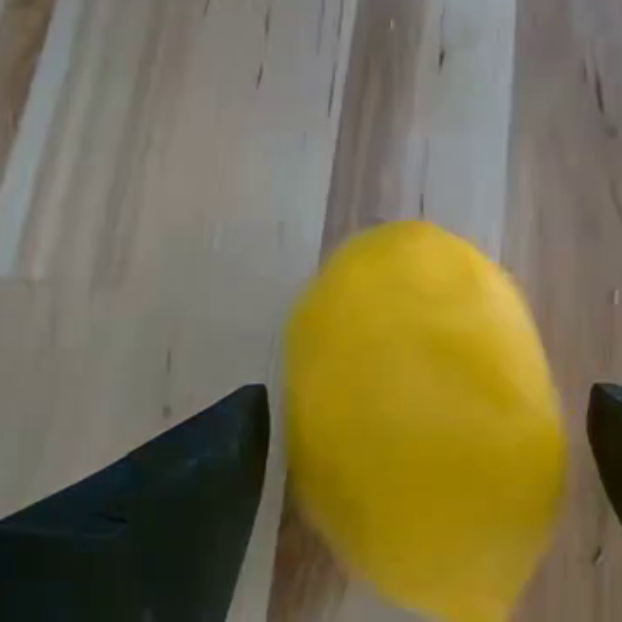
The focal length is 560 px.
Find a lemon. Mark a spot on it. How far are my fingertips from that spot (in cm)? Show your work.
Where the fingertips would meet: at (440, 408), depth ~ 10.9 cm
Lemon: at (420, 415), depth ~ 10.0 cm
Forward = object depth - fingertip depth = 10.0 - 10.9 = -0.9 cm
Right of the fingertips ~ -0.4 cm
Down from the fingertips ~ 0.0 cm
Distance = sqrt(forward**2 + right**2 + down**2) = sqrt((-0.9)**2 + (-0.4)**2 + 0.0**2) = 1.0 cm
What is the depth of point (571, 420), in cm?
12.5
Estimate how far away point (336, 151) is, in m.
0.146
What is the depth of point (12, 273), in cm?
14.2
